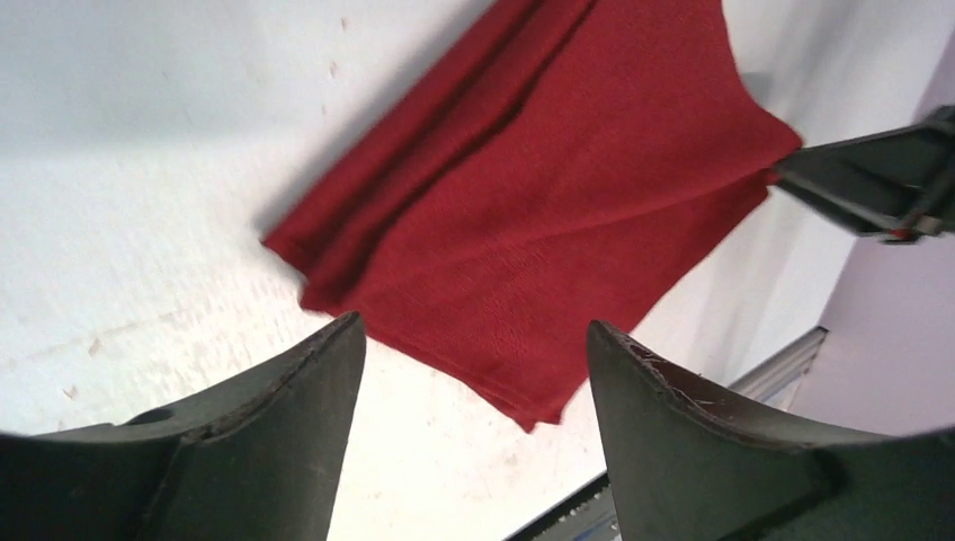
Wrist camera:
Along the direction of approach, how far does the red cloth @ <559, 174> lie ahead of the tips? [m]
0.113

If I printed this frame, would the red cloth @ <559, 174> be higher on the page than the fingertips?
yes

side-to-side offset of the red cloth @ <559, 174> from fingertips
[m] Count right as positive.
0.042

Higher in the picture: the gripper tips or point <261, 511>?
the gripper tips

